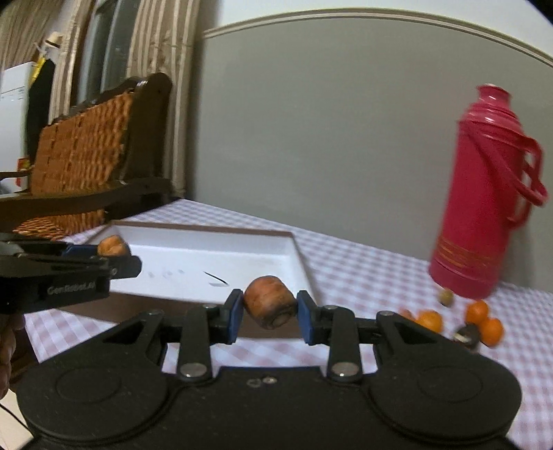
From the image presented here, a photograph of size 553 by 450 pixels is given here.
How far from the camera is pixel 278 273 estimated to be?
0.39 metres

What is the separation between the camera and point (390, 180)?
0.50 m

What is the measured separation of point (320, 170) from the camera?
57.7 cm

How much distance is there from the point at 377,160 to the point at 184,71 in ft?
1.98

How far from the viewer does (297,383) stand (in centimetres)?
5.3

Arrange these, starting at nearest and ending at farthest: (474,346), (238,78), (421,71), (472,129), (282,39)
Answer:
(474,346), (472,129), (421,71), (282,39), (238,78)

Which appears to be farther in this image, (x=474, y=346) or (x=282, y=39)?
(x=282, y=39)

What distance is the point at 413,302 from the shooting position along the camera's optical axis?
33.0cm

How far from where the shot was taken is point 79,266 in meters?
0.12

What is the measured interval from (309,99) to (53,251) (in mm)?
574

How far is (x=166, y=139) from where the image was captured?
2.354ft

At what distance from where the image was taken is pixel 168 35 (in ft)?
2.00

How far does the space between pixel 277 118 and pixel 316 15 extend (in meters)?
0.30

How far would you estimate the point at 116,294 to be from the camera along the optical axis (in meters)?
0.23

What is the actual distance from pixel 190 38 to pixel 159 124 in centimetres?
29.8

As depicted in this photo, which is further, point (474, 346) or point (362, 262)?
point (362, 262)

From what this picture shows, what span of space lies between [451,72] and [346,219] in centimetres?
42.9

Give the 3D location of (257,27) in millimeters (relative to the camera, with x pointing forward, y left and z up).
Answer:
(540, 35, 569)

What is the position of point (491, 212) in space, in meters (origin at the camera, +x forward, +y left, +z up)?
(0.288, -0.343, 0.036)

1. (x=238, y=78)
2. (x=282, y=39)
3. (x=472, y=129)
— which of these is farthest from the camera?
(x=238, y=78)

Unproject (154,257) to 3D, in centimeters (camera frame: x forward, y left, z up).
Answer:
(39.1, 18.9, -3.7)

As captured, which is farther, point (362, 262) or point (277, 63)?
point (277, 63)

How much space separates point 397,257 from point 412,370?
0.48 metres
